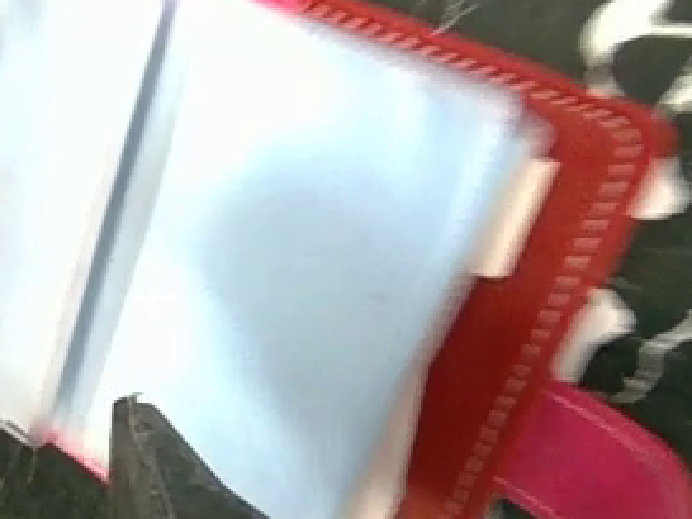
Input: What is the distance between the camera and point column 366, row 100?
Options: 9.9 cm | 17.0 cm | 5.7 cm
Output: 17.0 cm
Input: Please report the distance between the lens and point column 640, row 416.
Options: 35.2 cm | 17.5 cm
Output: 17.5 cm
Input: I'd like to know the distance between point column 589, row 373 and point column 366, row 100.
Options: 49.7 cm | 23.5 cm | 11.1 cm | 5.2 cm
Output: 5.2 cm
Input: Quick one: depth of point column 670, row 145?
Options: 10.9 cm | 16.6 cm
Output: 16.6 cm
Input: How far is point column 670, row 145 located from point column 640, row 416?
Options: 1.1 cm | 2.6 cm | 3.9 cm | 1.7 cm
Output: 3.9 cm
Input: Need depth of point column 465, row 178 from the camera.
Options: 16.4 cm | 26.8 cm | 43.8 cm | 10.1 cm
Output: 16.4 cm
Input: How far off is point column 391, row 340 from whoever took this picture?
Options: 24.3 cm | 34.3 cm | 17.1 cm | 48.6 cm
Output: 17.1 cm
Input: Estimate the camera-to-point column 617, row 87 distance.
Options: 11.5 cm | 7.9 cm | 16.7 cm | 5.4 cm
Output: 16.7 cm
